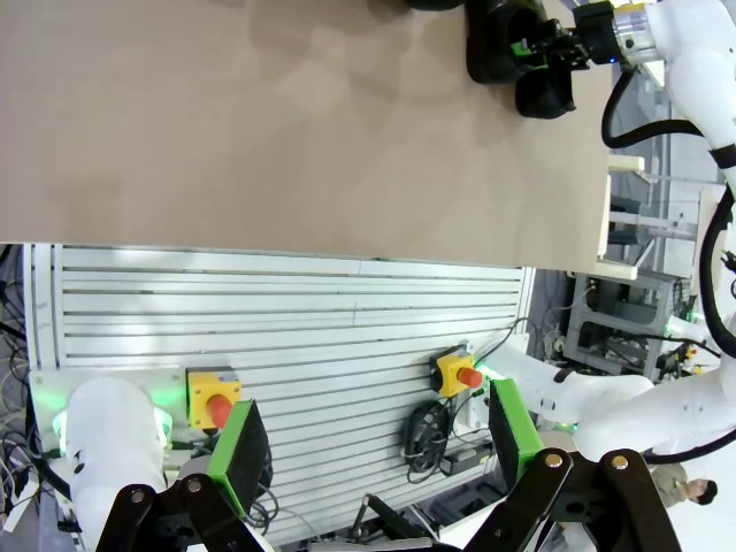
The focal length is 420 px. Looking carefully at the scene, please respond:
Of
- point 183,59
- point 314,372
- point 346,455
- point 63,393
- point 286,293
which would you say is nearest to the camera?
point 183,59

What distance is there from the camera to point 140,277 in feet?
1.684

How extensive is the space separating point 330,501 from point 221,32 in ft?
2.737

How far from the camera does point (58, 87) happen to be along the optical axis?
0.975ft

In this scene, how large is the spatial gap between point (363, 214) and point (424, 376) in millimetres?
446

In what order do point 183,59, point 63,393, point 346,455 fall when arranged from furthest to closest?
point 346,455, point 63,393, point 183,59

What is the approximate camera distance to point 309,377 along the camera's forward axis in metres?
0.700

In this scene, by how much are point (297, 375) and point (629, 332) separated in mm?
2277

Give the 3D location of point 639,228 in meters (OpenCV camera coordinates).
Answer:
(1.637, -0.333, 2.181)

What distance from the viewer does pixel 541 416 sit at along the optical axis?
0.813m

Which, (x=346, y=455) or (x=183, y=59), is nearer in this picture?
(x=183, y=59)

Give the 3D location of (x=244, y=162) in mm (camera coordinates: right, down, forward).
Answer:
(-141, -132, 433)

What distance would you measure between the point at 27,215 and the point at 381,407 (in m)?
0.690

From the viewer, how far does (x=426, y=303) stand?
2.681 ft

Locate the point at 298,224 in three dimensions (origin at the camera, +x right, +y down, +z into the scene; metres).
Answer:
(-0.087, -0.068, 0.485)

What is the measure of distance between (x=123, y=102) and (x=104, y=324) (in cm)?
30.6

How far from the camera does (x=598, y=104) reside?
83.7 centimetres

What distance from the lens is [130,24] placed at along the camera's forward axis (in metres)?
0.322

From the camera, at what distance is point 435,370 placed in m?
0.861

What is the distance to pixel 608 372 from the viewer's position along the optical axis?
2.307 meters

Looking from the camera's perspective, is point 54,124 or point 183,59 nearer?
point 54,124

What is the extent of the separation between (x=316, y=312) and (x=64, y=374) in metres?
0.410

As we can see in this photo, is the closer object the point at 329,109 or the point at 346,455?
the point at 329,109
